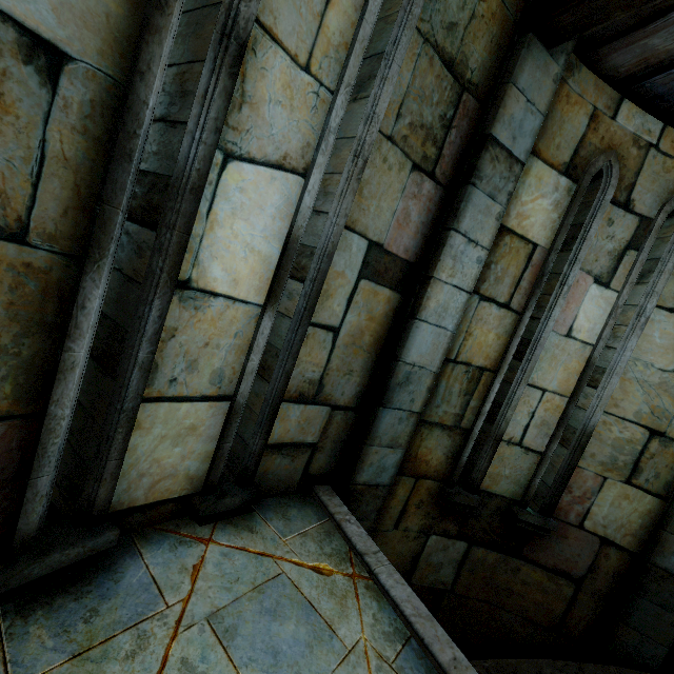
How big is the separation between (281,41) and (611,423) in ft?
14.2

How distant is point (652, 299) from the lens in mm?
3332

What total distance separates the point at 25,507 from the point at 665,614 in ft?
18.0

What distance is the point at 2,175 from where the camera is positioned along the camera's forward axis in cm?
101

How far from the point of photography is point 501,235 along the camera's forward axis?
2992 mm

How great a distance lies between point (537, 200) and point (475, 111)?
40.4 inches

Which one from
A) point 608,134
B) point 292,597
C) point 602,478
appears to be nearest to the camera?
point 292,597

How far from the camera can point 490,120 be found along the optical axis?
252 cm

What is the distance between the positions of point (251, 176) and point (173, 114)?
39 cm

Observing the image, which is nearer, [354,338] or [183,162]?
[183,162]

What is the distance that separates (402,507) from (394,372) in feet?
5.23

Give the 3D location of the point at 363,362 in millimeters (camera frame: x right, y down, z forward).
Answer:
(216, 208, 2713)

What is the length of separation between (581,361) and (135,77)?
4.11 metres

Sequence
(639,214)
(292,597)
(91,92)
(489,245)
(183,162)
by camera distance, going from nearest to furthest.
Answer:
(91,92), (183,162), (292,597), (489,245), (639,214)

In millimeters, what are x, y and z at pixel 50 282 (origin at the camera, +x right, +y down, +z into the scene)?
(-1024, -193, 1202)

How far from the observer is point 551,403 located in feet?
11.5

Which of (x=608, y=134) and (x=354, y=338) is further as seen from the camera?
(x=608, y=134)

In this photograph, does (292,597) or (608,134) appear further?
(608,134)

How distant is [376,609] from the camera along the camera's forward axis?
1988 millimetres

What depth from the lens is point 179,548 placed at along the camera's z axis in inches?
75.4

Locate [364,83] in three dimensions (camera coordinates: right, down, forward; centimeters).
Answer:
(17, -154, 205)

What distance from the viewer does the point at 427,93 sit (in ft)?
7.40

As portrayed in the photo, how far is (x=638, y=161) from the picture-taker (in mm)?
3164
